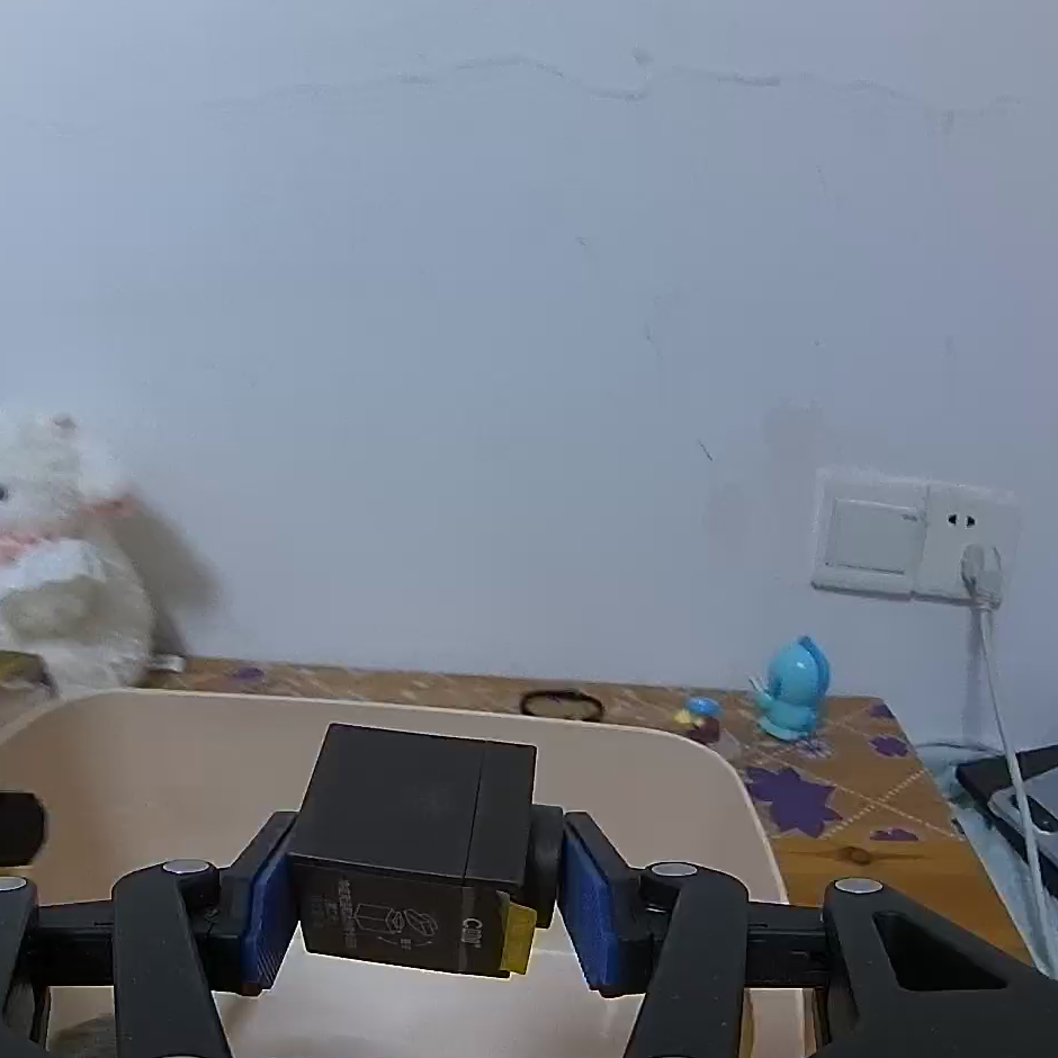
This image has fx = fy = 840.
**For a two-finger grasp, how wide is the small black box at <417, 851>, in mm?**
35 millimetres

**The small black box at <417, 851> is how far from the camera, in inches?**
4.8 inches

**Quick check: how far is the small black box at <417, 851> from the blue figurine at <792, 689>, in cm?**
48.8 centimetres

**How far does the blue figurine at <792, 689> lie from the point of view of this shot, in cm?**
54.2 centimetres

